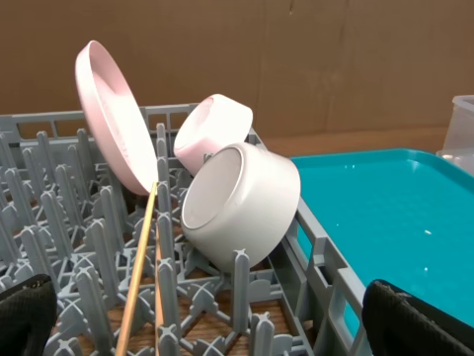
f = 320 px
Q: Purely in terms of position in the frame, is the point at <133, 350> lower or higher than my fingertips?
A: Lower
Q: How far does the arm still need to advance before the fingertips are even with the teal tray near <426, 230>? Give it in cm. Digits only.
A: 24.0
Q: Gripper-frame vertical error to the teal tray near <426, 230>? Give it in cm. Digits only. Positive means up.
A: -14.8
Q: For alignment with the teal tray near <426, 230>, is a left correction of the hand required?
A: No
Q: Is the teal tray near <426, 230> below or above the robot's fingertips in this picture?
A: Above
